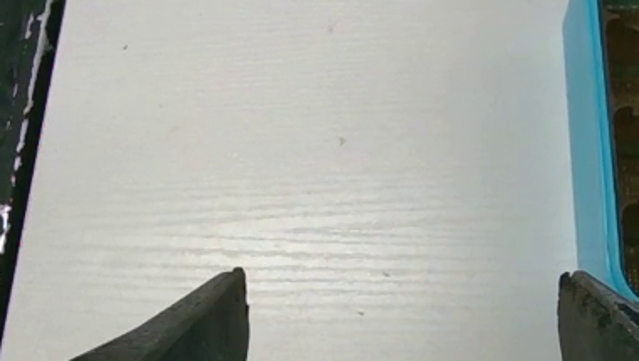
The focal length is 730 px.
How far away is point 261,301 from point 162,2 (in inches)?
6.85

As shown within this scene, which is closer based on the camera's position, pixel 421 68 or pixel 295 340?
pixel 295 340

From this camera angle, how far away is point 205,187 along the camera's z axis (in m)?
0.355

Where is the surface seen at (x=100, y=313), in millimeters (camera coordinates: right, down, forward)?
(-97, 60, 338)

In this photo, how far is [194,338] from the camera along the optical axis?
0.112 m

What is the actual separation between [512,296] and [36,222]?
22.5 cm

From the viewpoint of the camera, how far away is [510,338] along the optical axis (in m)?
0.307

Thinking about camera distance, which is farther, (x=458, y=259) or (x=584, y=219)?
(x=458, y=259)

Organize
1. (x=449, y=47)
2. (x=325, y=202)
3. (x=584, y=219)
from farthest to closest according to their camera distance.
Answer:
(x=449, y=47) → (x=325, y=202) → (x=584, y=219)

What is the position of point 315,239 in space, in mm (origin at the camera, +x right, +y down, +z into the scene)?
(-1, 27, 337)

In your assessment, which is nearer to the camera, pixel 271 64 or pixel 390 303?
pixel 390 303

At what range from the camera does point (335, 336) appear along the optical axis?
1.045 feet

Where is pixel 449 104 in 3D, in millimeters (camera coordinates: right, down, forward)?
(65, -37, 354)

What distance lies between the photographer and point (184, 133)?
1.208 ft

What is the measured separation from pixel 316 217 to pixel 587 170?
124 millimetres

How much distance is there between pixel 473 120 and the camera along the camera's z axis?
349 millimetres

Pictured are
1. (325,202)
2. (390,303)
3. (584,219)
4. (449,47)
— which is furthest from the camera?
(449,47)

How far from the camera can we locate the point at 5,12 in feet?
1.342

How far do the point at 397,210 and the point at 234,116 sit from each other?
0.312 feet

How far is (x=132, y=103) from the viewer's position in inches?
14.92

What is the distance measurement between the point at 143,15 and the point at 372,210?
0.542 ft

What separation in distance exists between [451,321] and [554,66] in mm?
139

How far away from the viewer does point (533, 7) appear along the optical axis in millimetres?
368
